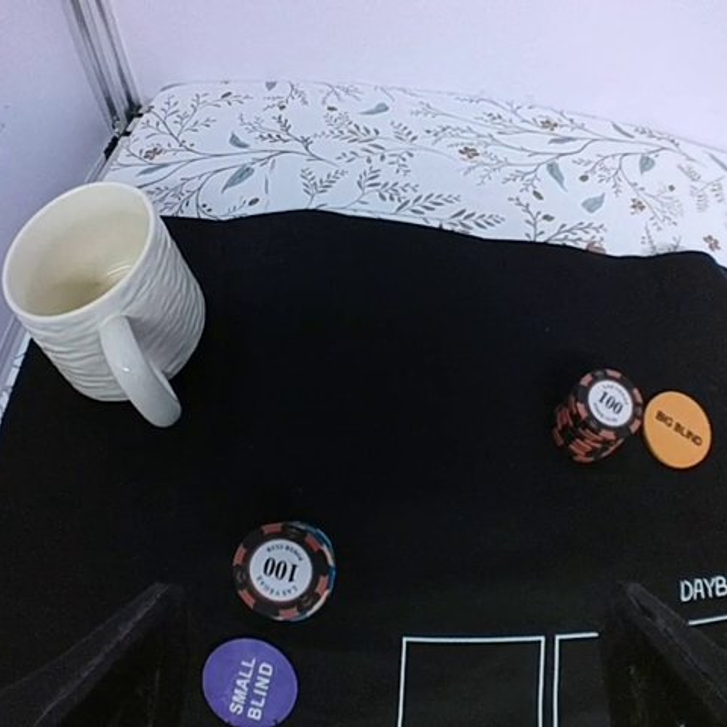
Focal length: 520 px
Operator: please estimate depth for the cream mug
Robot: 21.3 cm
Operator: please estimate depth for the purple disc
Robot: 20.6 cm
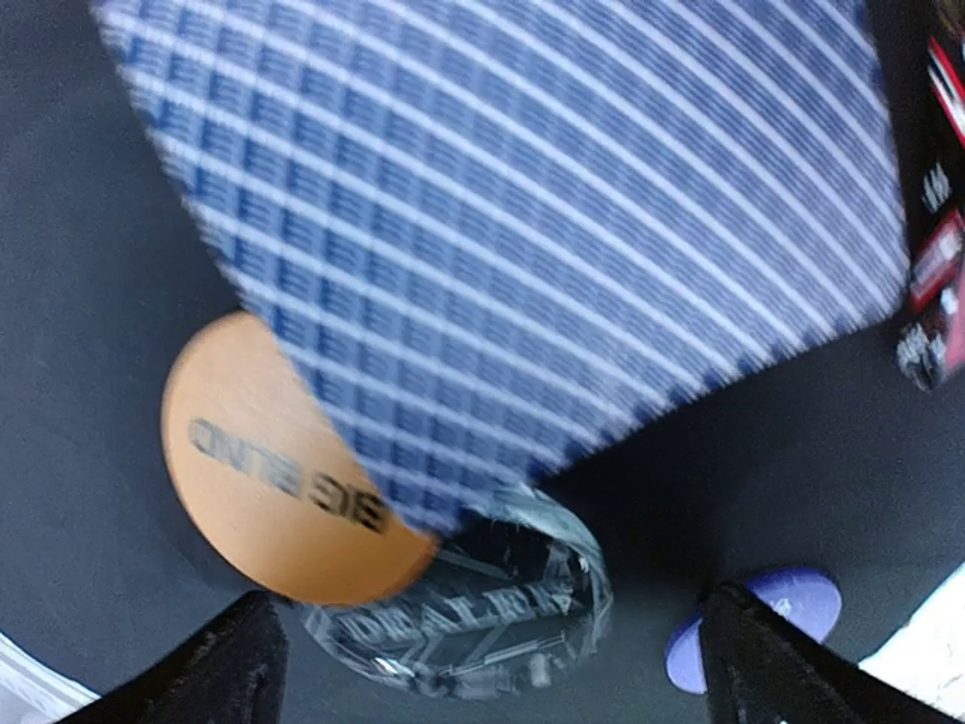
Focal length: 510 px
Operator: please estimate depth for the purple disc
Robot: 9.4 cm
